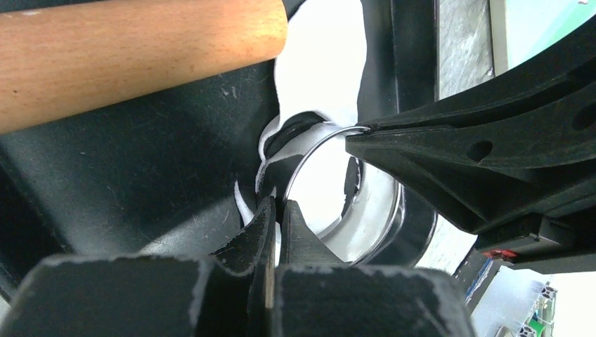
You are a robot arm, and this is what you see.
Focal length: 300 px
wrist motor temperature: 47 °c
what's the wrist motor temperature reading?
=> the wrist motor is at 47 °c.
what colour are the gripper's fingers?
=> black
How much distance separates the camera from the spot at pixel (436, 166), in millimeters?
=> 139
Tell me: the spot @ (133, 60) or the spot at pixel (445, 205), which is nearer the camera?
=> spot @ (133, 60)
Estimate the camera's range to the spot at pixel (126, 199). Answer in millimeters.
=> 131
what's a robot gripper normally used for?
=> grabbing and holding things
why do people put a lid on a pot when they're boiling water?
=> it keeps the heat in so the water boils faster.
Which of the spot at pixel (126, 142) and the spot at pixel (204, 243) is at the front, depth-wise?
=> spot at pixel (126, 142)
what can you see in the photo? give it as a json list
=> ["dark tray", "wooden cylinder", "white patches", "thin-rimmed ring", "gripper fingers"]
